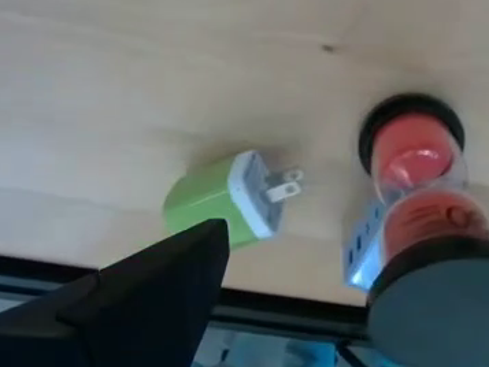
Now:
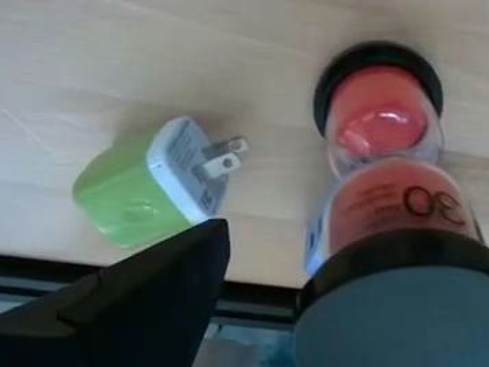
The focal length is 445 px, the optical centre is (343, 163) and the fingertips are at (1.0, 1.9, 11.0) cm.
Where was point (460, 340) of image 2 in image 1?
[488, 321]
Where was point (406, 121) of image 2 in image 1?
[437, 158]
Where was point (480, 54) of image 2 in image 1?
out of view
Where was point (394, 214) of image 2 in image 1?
[440, 225]
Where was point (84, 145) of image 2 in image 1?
[167, 173]
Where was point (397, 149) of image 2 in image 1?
[430, 180]
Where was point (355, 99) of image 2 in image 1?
[396, 139]
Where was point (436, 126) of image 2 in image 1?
[461, 162]
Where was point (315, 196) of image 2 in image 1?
[350, 220]
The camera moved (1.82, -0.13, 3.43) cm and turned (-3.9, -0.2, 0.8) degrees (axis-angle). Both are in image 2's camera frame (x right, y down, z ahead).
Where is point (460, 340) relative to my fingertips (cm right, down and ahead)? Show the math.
Same point in image 1: (488, 321)
Lens distortion: small
Corrected for the turn = (488, 321) rotated by (3.9, 0.2, -0.8) degrees = (489, 286)
Parallax in y = 286 - 340 = -54 px
Pixels from centre = 286 - 163 = 123 px
Depth = (focal length × move down - pixels from centre × move ahead) / parallax = (445 × (-0.13) - 123 × 3.43) / (-54) = (-57.85 - 421.89) / (-54) = -479.74 / (-54) = 8.9 cm
Right of the camera = (x - centre x) × depth / focal length = (460 - 343) × 8.9 / 445 = 2.3 cm
Down from the camera = (y - centre y) × depth / focal length = (340 - 163) × 8.9 / 445 = 3.5 cm
Offset = (right, down, depth) - fingertips = (2.3, 3.5, 8.9) - (1.0, 1.9, 11.0) = (1.3, 1.6, -2.1) cm
Between the fingers? maybe
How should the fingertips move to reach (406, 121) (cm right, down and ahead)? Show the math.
Same point in image 1: (437, 158)
Lens distortion: small
Corrected for the turn = (437, 158) rotated by (3.9, 0.2, -0.8) degrees = (439, 126)
Parallax in x = 439 - 406 = 33 px
Pixels from centre = 439 - 343 = 96 px
Depth = (focal length × move right - pixels from centre × move ahead) / parallax = (445 × 1.82 - 96 × 3.43) / 33 = (809.9 - 329.28) / 33 = 480.62 / 33 = 14.6 cm
Right of the camera = (x - centre x) × depth / focal length = (406 - 343) × 14.6 / 445 = 2.1 cm
Down from the camera = (y - centre y) × depth / focal length = (121 - 163) × 14.6 / 445 = -1.4 cm
Offset = (right, down, depth) - fingertips = (2.1, -1.4, 14.6) - (1.0, 1.9, 11.0) = (1.1, -3.3, 3.6) cm
Between the fingers? no
